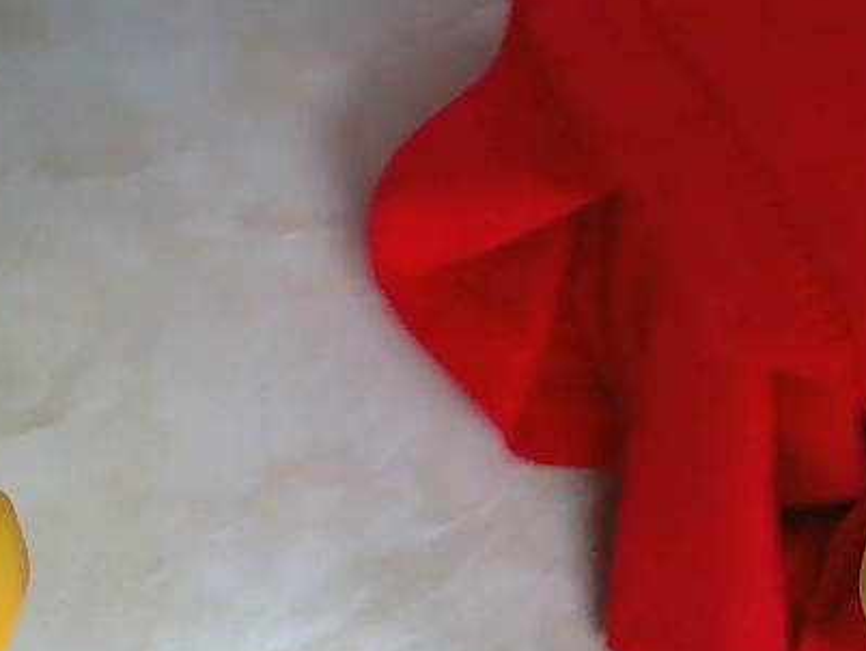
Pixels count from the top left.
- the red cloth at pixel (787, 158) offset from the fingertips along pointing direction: 5.2 cm.
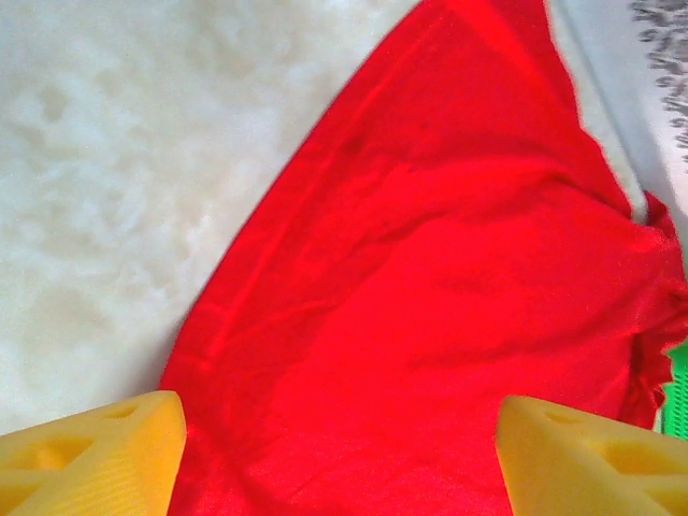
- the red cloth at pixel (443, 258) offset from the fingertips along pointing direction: 20.5 cm.
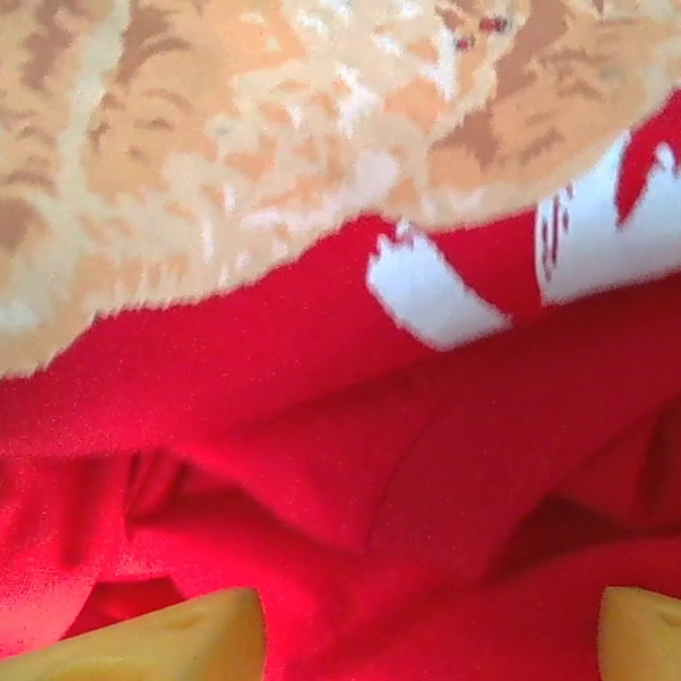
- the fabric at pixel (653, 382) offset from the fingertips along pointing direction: 0.6 cm.
